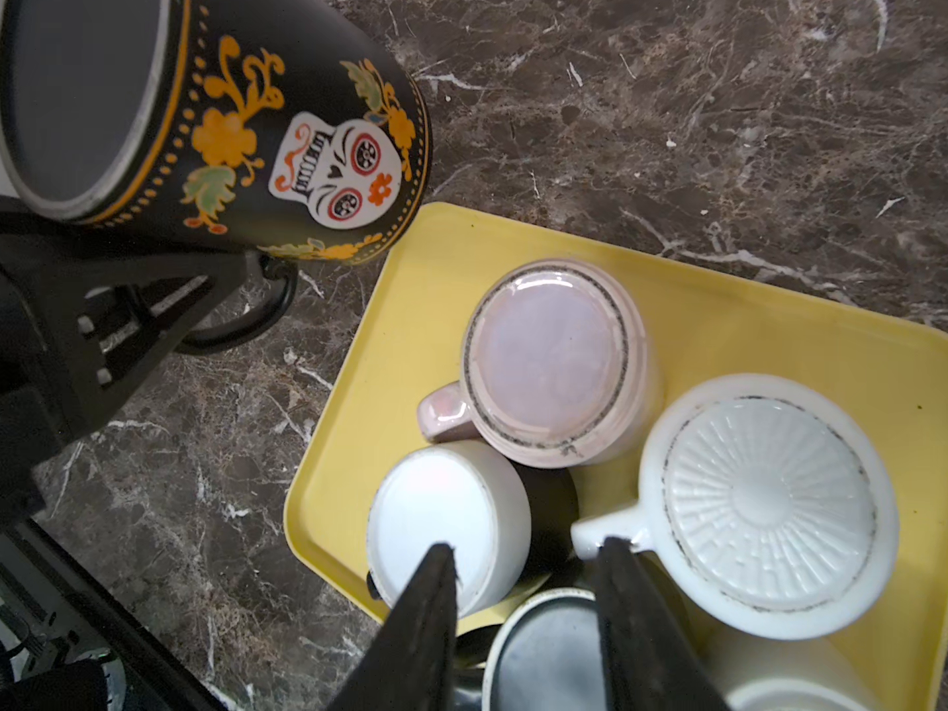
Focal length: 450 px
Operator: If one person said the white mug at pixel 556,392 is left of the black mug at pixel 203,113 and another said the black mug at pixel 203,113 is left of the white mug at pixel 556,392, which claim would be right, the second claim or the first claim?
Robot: the second claim
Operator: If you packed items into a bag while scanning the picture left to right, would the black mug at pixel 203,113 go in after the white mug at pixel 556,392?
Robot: no
